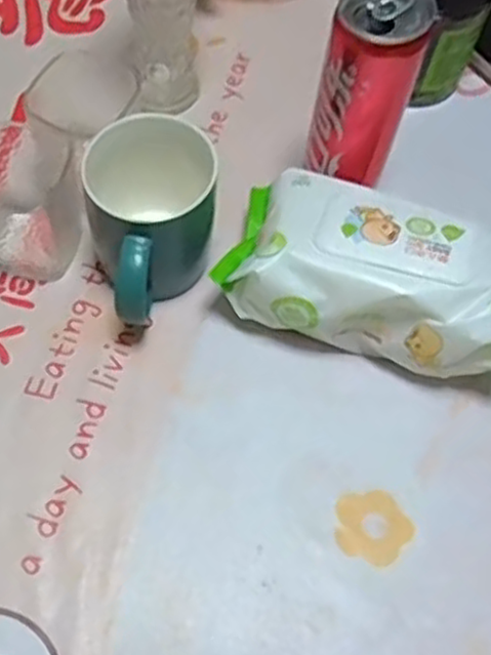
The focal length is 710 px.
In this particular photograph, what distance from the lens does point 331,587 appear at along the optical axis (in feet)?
1.356

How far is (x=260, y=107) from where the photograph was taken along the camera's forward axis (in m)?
0.612

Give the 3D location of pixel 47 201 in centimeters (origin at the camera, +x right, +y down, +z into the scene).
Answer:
(-14.1, -8.7, 51.4)

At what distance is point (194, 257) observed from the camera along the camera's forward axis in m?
0.500

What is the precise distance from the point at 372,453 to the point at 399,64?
0.226 meters

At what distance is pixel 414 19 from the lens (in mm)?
452

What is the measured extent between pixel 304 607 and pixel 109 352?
0.698 ft

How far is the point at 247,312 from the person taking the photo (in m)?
0.482

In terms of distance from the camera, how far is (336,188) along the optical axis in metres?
0.493

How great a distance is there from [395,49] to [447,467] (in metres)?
0.245

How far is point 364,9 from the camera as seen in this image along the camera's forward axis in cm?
45.4

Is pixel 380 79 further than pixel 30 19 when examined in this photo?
No

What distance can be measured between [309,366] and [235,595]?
163 millimetres

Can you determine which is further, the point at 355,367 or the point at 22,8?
the point at 22,8

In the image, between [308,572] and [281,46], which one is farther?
[281,46]

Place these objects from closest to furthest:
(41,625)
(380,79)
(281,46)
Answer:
(41,625), (380,79), (281,46)

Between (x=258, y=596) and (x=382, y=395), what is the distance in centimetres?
15.8

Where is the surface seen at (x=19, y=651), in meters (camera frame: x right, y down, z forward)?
(-0.131, 0.188, 0.377)

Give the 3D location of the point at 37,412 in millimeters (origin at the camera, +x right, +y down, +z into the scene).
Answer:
(-138, 56, 457)

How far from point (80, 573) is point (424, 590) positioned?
207 mm

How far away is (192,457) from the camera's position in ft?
1.472

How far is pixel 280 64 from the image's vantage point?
635 mm

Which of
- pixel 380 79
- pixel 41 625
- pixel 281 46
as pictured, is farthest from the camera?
pixel 281 46
